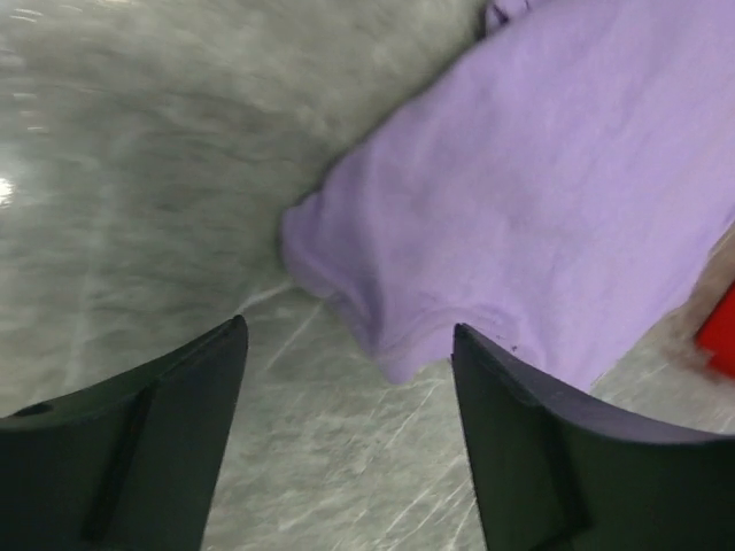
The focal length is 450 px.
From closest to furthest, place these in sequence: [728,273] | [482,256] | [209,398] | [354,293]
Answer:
1. [209,398]
2. [354,293]
3. [482,256]
4. [728,273]

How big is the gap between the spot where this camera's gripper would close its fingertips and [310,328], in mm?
57

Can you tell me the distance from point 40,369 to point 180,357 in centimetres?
8.4

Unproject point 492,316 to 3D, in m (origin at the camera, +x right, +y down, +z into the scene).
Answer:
(0.068, 0.020, 0.243)

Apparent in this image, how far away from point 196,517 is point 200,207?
98mm

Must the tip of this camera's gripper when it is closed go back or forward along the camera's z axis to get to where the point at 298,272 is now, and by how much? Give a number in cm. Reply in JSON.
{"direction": "forward", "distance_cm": 3.8}

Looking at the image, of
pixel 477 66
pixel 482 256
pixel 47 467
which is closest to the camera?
pixel 47 467

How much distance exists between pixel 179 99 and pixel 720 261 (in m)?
0.444

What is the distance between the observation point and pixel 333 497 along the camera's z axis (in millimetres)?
261

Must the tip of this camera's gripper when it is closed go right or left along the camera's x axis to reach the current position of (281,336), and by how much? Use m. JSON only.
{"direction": "left", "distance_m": 0.031}

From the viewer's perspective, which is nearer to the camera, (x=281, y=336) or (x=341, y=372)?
(x=281, y=336)

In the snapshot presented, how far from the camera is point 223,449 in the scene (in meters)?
0.129

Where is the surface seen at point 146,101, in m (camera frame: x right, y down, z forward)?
(-0.068, -0.054, 0.137)

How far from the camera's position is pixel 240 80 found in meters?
0.148

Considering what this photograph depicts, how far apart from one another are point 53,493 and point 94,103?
11.4cm

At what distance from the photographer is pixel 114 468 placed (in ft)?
0.241

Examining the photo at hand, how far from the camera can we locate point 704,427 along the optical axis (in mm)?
571

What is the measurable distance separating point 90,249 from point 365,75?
0.114m

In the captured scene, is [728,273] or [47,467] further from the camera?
[728,273]

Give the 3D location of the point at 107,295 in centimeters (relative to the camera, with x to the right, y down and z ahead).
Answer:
(-9.0, 0.6, 15.5)

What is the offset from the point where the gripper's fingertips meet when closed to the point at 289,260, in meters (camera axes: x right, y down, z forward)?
(-0.025, -0.025, 0.034)

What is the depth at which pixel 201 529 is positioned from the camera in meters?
0.113

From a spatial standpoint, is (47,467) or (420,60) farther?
(420,60)

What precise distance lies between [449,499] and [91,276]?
0.287 metres

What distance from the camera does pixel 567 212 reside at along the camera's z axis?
0.717 feet

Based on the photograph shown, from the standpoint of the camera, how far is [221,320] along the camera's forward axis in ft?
0.590

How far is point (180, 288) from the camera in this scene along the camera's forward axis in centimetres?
16.6
